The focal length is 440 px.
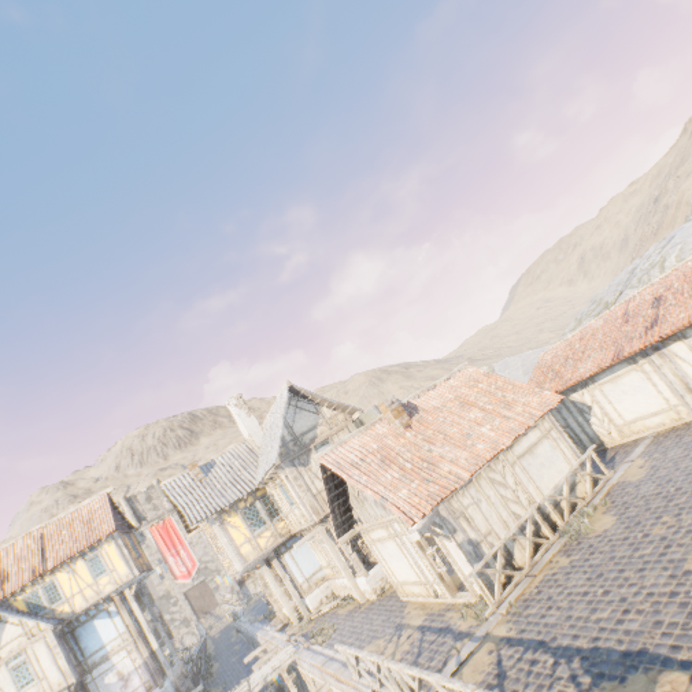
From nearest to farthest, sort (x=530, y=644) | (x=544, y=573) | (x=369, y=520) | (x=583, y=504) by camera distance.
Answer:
(x=530, y=644) → (x=544, y=573) → (x=583, y=504) → (x=369, y=520)

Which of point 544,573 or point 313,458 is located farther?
point 313,458

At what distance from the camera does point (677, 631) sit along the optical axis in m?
6.46

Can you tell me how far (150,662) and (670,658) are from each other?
28.1 meters

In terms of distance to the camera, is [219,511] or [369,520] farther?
[219,511]

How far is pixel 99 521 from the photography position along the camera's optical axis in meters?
27.2

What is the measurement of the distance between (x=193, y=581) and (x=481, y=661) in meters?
57.7

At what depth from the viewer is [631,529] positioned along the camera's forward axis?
400 inches

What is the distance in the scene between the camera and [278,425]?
19.9m

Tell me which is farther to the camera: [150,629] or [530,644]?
[150,629]

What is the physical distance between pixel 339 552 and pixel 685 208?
292ft

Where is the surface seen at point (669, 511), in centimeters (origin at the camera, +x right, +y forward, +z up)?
(772, 984, -399)

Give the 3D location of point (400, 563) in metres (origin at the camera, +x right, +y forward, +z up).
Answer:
(1.92, 14.56, -7.61)

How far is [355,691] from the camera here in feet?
37.0

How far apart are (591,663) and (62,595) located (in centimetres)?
2858

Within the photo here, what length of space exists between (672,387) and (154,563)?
61011 millimetres

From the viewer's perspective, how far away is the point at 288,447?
1976 cm

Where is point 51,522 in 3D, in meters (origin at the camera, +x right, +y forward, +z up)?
(-18.63, 27.85, -11.38)

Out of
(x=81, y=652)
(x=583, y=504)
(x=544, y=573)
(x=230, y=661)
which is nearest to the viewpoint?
(x=544, y=573)

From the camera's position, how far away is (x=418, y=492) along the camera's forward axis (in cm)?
1195

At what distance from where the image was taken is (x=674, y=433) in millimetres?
14064

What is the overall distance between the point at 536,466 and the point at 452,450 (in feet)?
8.99

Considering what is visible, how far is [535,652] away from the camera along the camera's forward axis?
812 centimetres
